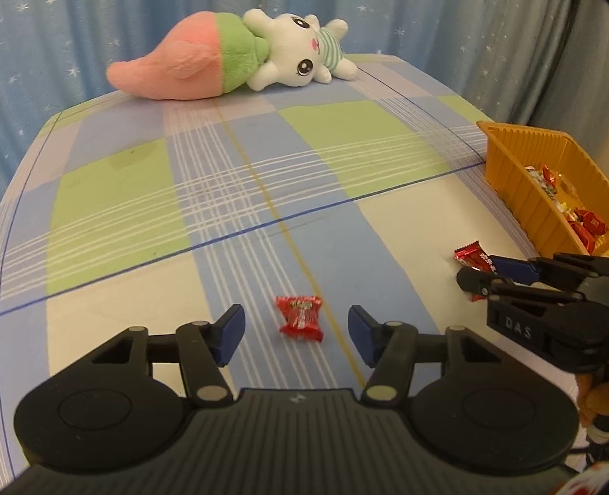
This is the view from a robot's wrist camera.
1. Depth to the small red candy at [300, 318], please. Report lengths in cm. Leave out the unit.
17.7
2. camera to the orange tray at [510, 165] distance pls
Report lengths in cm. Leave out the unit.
24.0
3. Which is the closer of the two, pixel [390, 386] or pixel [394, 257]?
pixel [390, 386]
